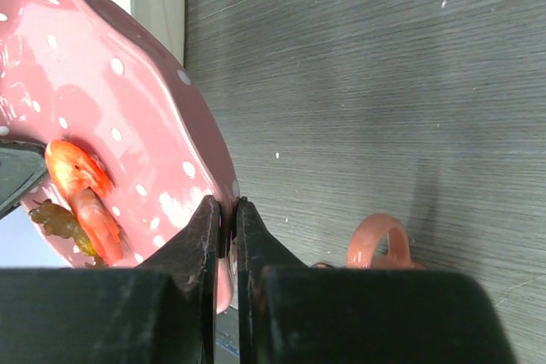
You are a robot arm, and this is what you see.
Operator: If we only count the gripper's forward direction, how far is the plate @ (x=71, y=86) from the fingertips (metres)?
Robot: 0.055 m along the approach axis.
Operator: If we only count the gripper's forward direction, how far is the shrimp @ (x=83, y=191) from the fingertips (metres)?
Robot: 0.030 m along the approach axis.
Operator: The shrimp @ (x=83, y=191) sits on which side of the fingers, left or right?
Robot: The answer is left.
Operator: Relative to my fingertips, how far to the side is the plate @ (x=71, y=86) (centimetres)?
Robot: Maybe 7.5 cm left.
